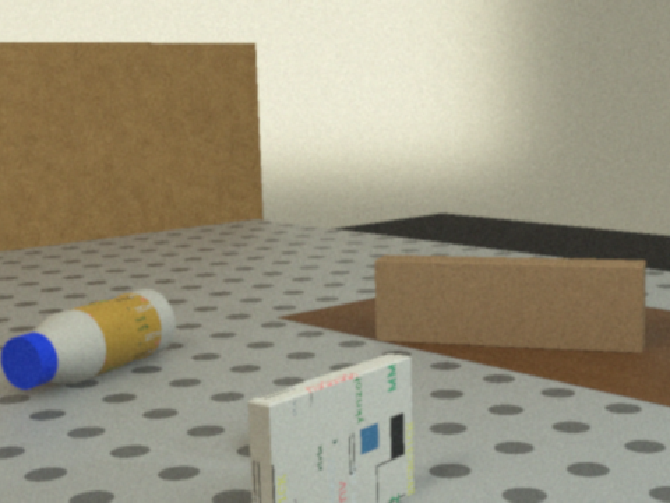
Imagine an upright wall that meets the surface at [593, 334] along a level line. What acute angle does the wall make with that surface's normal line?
~90°

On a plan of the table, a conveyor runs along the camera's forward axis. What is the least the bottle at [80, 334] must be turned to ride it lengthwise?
~28°

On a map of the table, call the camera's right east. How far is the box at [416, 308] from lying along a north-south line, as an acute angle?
~70°

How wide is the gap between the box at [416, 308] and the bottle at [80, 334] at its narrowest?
~130 mm

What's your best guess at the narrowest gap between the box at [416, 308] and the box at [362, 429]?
~256 mm

